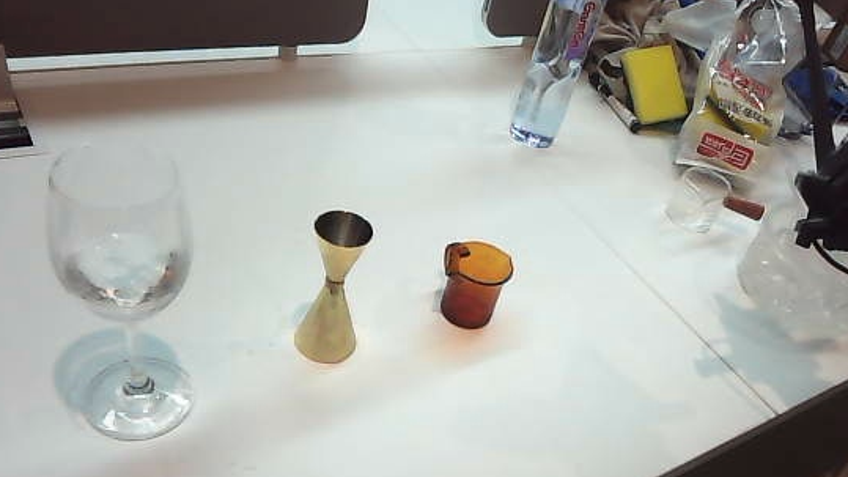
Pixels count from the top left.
1. Tell me if the yellow sponge at (652, 71) is wider than 40 millimeters. (yes/no)
yes
2. What does the yellow sponge at (652, 71) measure lengthwise (mm)? Leave out the unit.
102
3. depth from camera for the cup at (477, 268)
(Unit: mm) Leave out the unit.
657
4. Order the jigger at (326, 339) and the yellow sponge at (652, 71) by distance to the camera: which is closest?
jigger
5. How far does the yellow sponge at (652, 71) sit from the jigger at (326, 339) (mm)? Leave out the unit.
674
